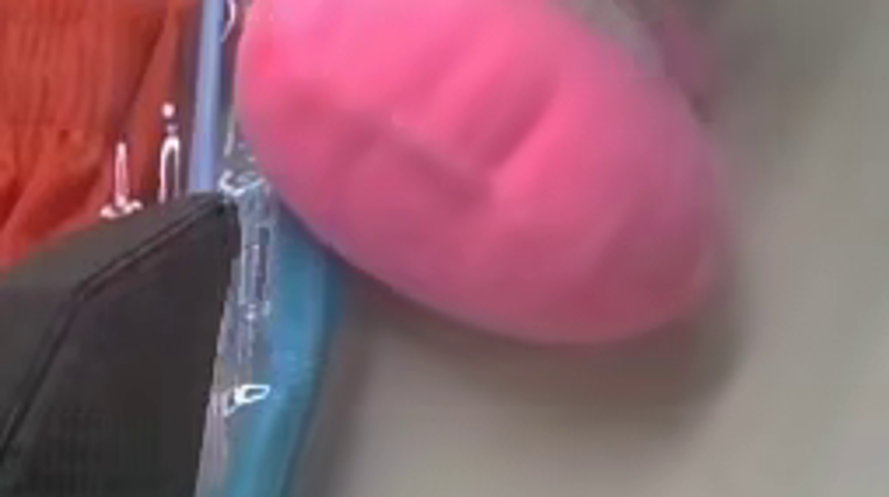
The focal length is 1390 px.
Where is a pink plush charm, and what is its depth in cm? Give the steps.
Pixel: (477, 131)
Endpoints: (309, 224), (670, 61)
Size in pixels = √((670 − 309)² + (224 − 61)²) = 396 px
Actual size ≈ 6.6 cm
Depth = focal length × actual size ÷ size in pixels = 1390 × 6.6 ÷ 396 = 23.2 cm
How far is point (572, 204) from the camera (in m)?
0.214
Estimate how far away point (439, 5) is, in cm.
21.8
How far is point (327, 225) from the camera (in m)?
0.229
